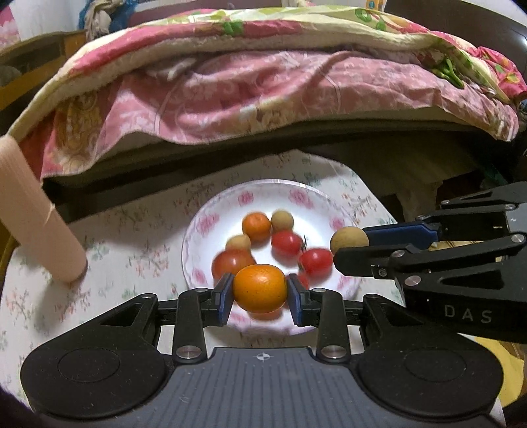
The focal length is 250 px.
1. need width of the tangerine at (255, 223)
31 mm
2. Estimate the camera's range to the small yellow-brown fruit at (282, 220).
259 mm
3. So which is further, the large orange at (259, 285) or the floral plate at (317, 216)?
The floral plate
